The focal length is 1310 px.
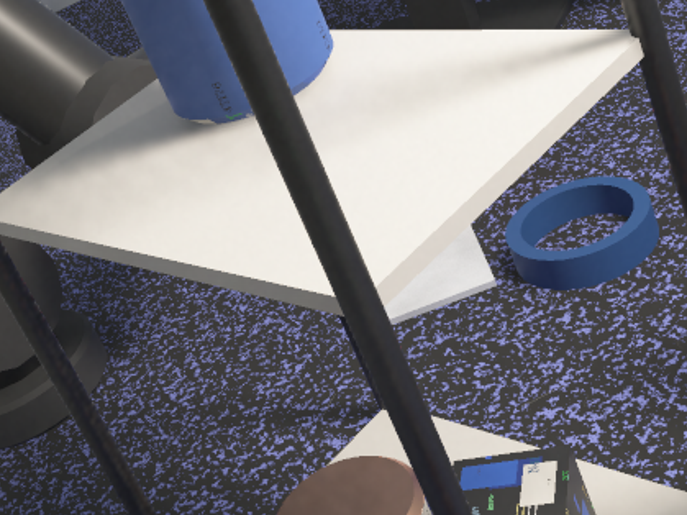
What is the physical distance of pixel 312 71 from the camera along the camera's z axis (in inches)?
22.61

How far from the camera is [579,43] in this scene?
0.515 metres

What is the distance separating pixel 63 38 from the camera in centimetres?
84.4

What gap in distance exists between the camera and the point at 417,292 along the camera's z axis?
0.913 meters

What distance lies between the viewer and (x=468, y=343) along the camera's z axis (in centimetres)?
85.1

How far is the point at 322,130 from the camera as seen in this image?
53.6cm

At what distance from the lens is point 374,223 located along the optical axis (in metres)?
0.455

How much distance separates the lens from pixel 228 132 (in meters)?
0.571

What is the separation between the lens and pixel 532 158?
0.466 meters
